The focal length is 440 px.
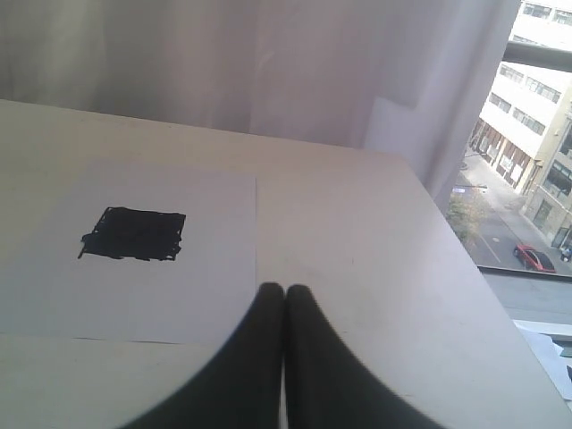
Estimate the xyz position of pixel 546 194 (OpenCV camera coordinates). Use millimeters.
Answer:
(1141, -8, 1940)

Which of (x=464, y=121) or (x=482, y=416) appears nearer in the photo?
(x=482, y=416)

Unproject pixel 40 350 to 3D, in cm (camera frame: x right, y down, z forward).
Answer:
(-17.7, 11.2, 32.3)

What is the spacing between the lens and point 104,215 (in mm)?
483

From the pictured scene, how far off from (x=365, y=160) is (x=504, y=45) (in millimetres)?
313

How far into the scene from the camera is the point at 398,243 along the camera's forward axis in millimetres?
523

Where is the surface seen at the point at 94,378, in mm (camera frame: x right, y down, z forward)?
(-133, 127, 309)

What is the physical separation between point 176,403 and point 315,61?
0.760 meters

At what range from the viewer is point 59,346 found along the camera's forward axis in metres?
0.329

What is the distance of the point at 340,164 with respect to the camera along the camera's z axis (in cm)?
70.8

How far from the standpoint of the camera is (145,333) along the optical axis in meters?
0.350

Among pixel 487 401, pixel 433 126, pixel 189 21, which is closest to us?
pixel 487 401

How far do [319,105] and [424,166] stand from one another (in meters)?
0.260

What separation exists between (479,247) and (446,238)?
154.5 cm

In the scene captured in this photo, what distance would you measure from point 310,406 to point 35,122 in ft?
2.414

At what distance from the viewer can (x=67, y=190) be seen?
1.701 ft

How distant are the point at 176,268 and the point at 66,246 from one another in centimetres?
11.0

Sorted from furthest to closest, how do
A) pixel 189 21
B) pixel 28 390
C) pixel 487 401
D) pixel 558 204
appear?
pixel 558 204, pixel 189 21, pixel 487 401, pixel 28 390

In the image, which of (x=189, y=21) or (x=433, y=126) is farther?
(x=433, y=126)

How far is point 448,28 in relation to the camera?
0.751 metres

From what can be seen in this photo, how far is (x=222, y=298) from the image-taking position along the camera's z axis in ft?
1.300

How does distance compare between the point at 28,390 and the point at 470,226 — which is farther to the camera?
the point at 470,226

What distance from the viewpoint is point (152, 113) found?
0.808m
